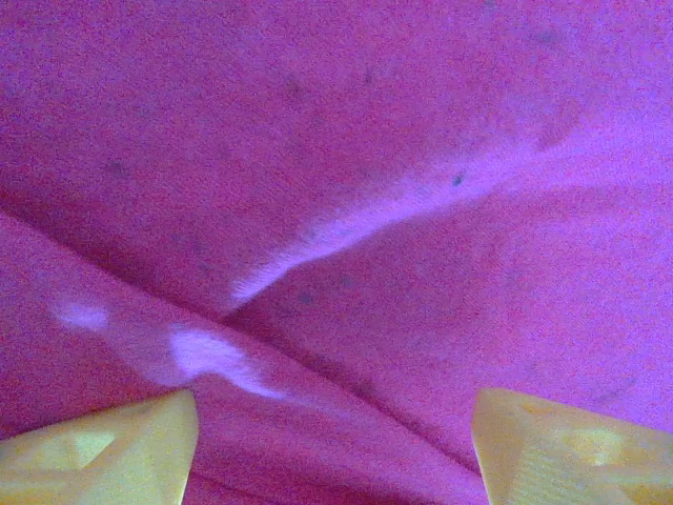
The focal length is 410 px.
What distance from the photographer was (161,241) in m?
0.078

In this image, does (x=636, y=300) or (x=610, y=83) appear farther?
(x=636, y=300)

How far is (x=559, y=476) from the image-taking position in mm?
60

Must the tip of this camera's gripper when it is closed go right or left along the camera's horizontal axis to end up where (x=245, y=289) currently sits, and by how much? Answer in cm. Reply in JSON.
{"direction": "left", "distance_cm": 1.8}

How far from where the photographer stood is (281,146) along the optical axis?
77mm

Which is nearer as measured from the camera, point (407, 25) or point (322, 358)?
point (407, 25)

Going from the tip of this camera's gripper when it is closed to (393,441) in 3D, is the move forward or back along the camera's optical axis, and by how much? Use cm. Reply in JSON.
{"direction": "forward", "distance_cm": 1.9}

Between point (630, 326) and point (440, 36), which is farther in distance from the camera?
point (630, 326)

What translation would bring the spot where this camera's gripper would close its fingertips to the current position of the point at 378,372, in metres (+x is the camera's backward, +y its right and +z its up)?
(-0.010, 0.011, 0.005)

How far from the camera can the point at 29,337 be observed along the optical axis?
75 millimetres

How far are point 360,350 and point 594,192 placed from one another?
0.226 ft

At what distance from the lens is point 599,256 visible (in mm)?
107

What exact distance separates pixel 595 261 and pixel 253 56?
0.097m

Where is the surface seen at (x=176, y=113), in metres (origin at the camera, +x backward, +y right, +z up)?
(-0.070, -0.026, 0.024)

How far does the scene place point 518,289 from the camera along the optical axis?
10.4cm

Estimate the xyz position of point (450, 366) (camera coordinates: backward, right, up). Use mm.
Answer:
(-109, 32, -30)

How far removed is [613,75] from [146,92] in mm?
93

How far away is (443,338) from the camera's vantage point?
4.12 inches

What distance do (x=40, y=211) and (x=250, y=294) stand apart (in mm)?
40

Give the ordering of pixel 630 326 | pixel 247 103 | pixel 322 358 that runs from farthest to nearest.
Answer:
pixel 630 326
pixel 322 358
pixel 247 103

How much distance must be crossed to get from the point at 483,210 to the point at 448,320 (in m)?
0.028

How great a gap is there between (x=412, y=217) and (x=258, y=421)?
2.35 inches

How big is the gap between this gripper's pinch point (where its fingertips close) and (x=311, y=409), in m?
0.008

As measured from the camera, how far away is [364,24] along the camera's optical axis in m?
0.072

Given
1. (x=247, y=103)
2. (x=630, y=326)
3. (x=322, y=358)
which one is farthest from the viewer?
(x=630, y=326)

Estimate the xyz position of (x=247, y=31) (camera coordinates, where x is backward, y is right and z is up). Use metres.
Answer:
(-0.068, -0.014, 0.037)

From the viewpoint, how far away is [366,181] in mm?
81
